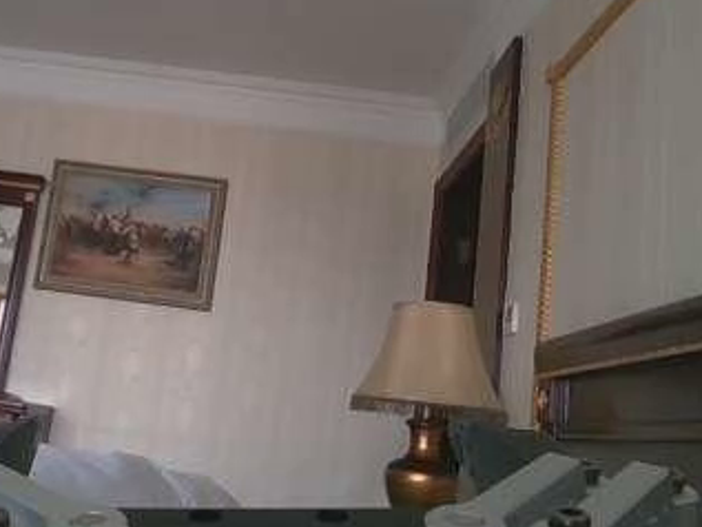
The camera depth at point 213,107 is 12.4 ft.
The actual distance between point 315,85 and point 202,204 is close to 2.4 ft.
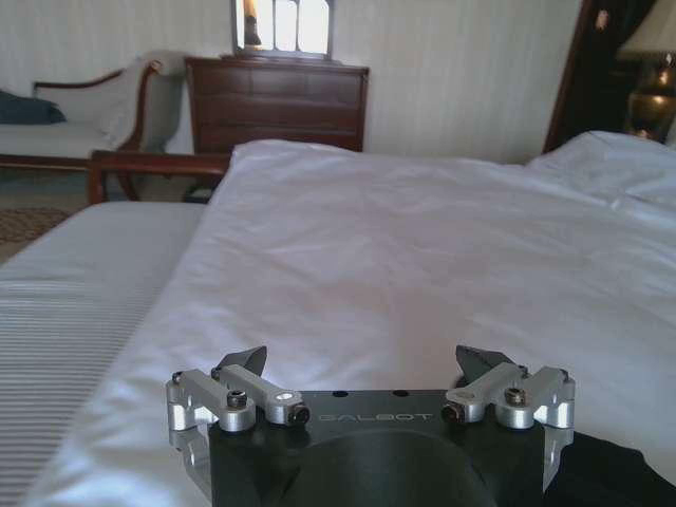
The camera depth at point 213,292 is 1.7 ft.
The actual distance between point 542,355 and point 462,135 is close to 9.9 ft.
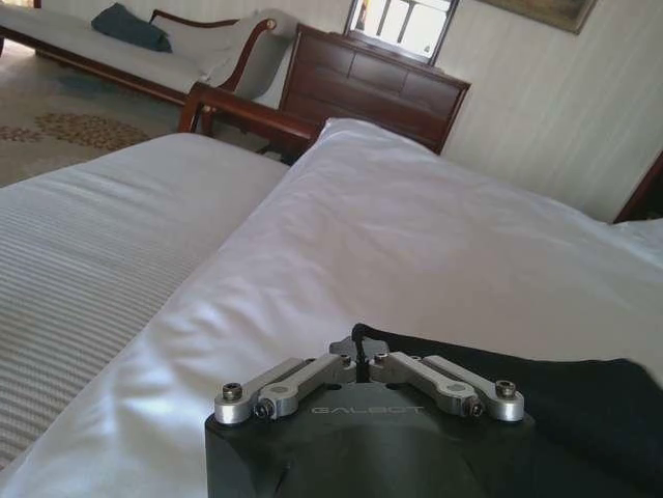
The camera depth at point 510,176 is 10.1 ft.
The actual distance between point 131,280 and point 193,357 is close to 1.2 ft.
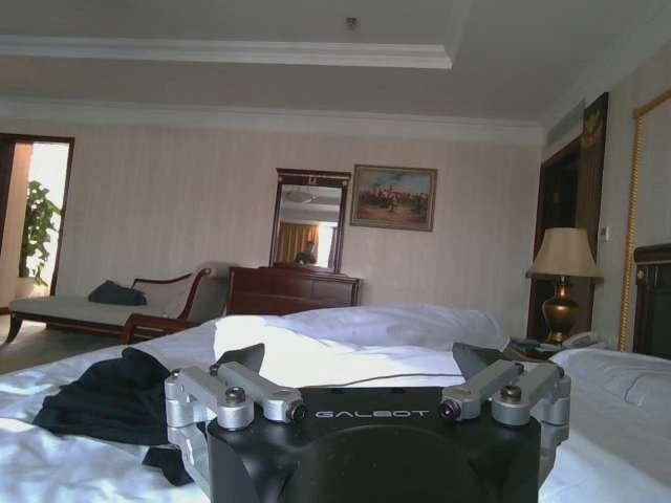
The camera depth at point 134,361 is 2.8 ft.
The actual distance between point 557,269 and point 324,82 is close to 7.2 ft.
